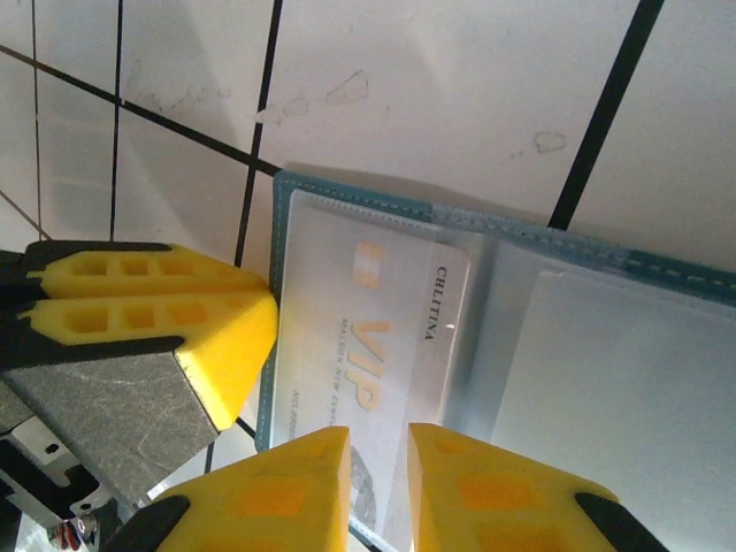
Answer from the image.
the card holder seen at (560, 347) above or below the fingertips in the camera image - above
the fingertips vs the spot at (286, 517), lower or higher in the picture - higher
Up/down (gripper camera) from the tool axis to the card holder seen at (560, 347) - up
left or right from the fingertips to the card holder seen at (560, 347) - right
